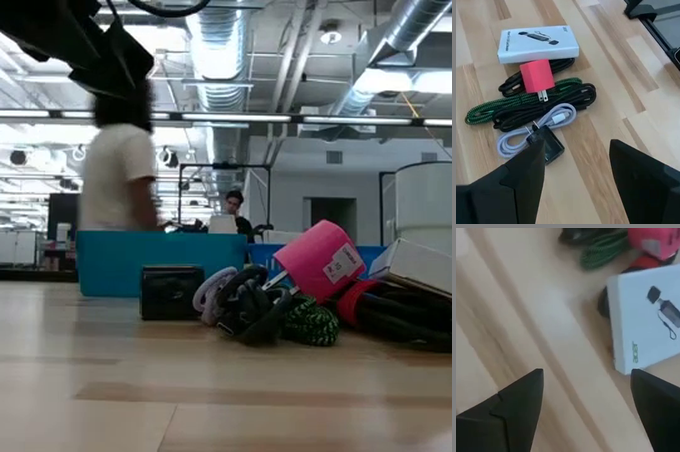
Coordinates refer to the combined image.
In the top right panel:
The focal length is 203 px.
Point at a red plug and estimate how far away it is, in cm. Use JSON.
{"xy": [538, 76], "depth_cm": 25.8}
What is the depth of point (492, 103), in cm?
27.4
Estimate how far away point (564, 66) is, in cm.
31.8
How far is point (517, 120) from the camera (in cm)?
26.4
